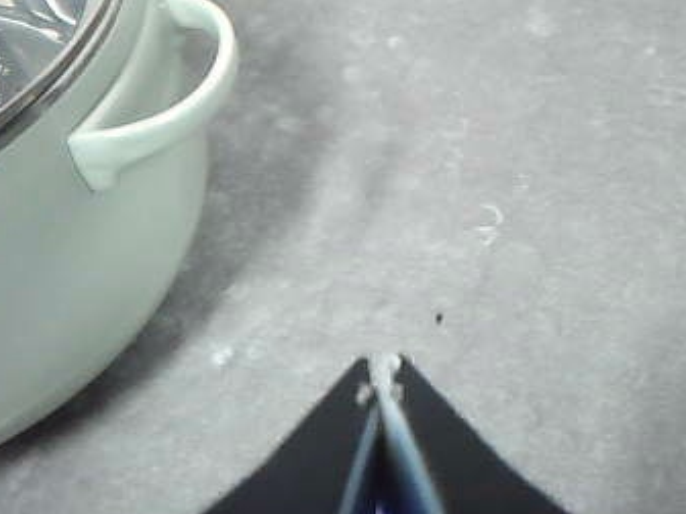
[request] Can you tell how far the spot at pixel (386, 227) is from the camera?
A. 39.4 cm
B. 21.0 cm
[reply] A
[request] Estimate how far from the lens the spot at pixel (605, 329) is.
A. 74.0 cm
B. 35.5 cm
[reply] B
[request] distance the spot at pixel (99, 451) and the spot at pixel (164, 382)
A. 5.4 cm
B. 3.4 cm
C. 8.8 cm
[reply] B
